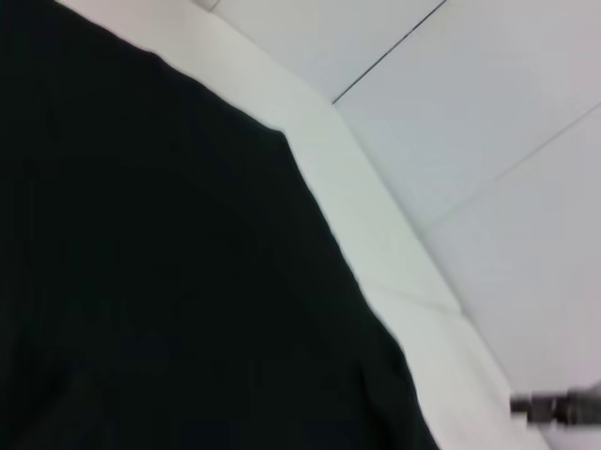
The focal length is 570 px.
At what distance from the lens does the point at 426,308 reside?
2.828 ft

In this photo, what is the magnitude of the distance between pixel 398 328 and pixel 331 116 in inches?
23.29

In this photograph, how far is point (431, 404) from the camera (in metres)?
0.649

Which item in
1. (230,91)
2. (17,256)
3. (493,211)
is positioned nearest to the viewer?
(17,256)

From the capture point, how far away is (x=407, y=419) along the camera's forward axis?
0.563 m

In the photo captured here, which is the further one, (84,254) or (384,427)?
(384,427)

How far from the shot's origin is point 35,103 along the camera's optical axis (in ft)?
1.454

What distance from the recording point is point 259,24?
3.440 ft

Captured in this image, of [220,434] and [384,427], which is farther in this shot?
[384,427]

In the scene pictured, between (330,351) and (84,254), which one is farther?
(330,351)

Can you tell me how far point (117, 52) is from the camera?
608 mm

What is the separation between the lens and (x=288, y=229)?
653 mm

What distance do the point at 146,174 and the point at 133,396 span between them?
220 millimetres

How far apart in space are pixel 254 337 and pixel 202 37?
566 mm

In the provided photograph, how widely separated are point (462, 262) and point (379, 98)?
0.407m

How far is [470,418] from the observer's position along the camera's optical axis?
71.4cm

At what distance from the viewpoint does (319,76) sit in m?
1.207

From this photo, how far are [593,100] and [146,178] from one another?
80.2 cm

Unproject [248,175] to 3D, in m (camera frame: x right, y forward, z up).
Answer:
(-0.053, 0.659, 0.061)

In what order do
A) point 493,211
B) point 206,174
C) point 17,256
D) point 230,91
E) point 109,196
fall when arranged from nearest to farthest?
point 17,256 < point 109,196 < point 206,174 < point 230,91 < point 493,211

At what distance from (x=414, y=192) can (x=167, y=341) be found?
81.7 cm

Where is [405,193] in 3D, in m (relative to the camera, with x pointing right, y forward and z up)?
(0.220, 1.133, 0.069)

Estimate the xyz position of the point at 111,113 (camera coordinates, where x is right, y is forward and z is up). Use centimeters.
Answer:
(-16.4, 51.8, 10.3)
